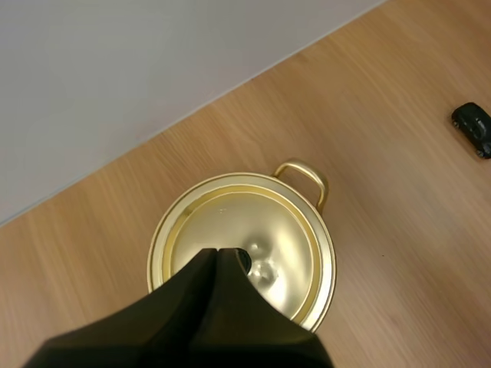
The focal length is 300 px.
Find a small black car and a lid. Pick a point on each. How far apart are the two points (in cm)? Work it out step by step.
Small black car: at (475, 127), depth: about 32.7 cm
Lid: at (265, 231), depth: about 27.6 cm
Offset across the image: about 25.8 cm
Depth offset = 32.7 - 27.6 = 5.1 cm
Straight-line distance = sqrt(offset across the image^2 + depth offset^2) = sqrt(25.8^2 + 5.1^2) = 26.3 cm
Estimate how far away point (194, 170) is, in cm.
36.6
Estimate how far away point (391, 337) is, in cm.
30.3
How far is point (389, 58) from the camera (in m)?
0.375
